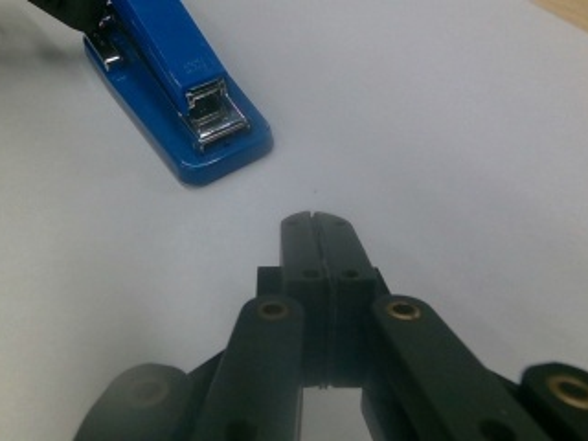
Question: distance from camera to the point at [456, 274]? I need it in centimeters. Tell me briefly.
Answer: Looking through the camera, the point at [456, 274] is about 16.4 centimeters away.

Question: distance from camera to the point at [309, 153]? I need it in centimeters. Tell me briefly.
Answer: Looking through the camera, the point at [309, 153] is about 19.4 centimeters away.

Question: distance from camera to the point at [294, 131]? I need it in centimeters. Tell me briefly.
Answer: Looking through the camera, the point at [294, 131] is about 20.1 centimeters away.

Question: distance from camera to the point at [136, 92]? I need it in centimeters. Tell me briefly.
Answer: Looking through the camera, the point at [136, 92] is about 19.5 centimeters away.

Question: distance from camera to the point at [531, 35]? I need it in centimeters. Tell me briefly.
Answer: Looking through the camera, the point at [531, 35] is about 25.6 centimeters away.

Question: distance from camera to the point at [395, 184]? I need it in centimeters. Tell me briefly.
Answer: Looking through the camera, the point at [395, 184] is about 18.7 centimeters away.

